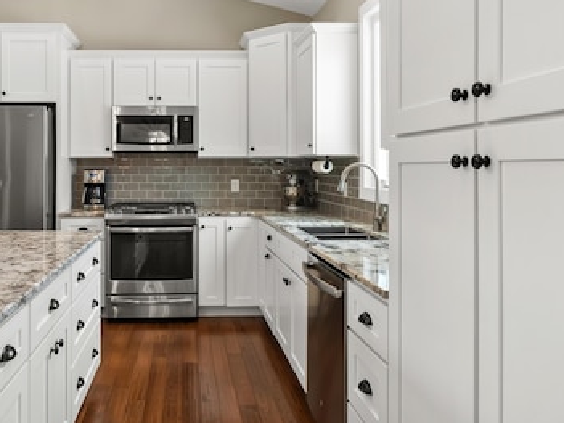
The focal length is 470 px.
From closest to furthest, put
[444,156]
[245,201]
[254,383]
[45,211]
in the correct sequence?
[444,156], [254,383], [45,211], [245,201]

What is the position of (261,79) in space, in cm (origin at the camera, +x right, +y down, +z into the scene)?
(-19, -113, 392)

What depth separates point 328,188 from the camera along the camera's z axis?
404 cm

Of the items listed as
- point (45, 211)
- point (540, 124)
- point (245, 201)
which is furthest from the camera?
point (245, 201)

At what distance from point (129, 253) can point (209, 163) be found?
1.20 metres

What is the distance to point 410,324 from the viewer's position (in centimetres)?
134

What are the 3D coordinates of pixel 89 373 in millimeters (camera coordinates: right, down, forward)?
(-1006, 836, 2388)

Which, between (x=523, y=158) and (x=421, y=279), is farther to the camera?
(x=421, y=279)

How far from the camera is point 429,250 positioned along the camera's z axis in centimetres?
122

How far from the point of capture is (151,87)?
3.91 meters

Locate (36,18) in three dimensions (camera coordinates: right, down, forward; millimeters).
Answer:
(-2321, -1821, 3957)

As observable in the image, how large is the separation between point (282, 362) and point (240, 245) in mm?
1071

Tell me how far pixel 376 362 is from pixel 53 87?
3.23m

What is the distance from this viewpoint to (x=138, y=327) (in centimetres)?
368

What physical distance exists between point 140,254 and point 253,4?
2.57 m

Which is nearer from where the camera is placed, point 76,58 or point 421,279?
point 421,279

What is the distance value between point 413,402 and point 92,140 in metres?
3.42

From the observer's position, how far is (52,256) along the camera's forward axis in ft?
6.03

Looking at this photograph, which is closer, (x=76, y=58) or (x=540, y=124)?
(x=540, y=124)

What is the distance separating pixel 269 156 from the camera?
3.99 m

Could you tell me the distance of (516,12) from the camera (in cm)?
86

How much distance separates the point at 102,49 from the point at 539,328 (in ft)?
14.0

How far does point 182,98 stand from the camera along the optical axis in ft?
13.0
